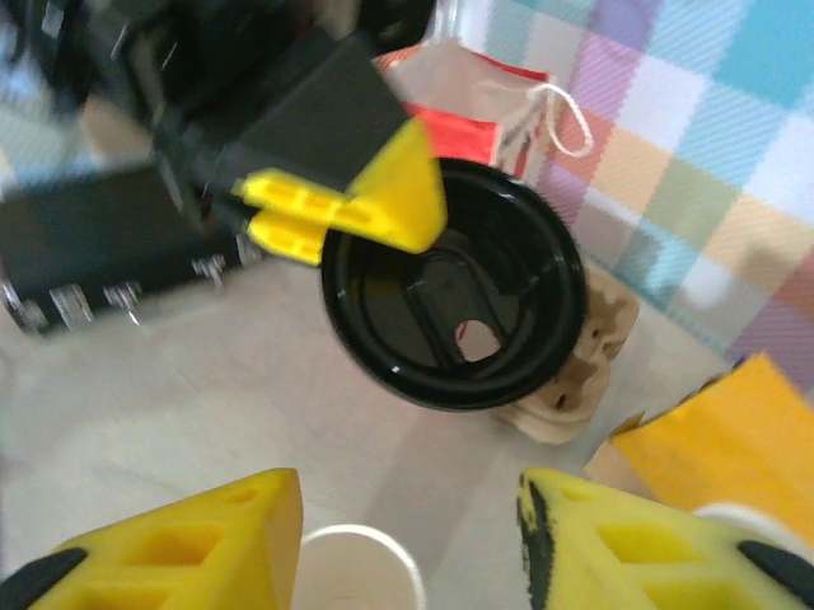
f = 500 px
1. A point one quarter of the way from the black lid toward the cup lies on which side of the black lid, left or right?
Left
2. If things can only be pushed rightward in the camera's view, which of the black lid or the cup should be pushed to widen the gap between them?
The black lid
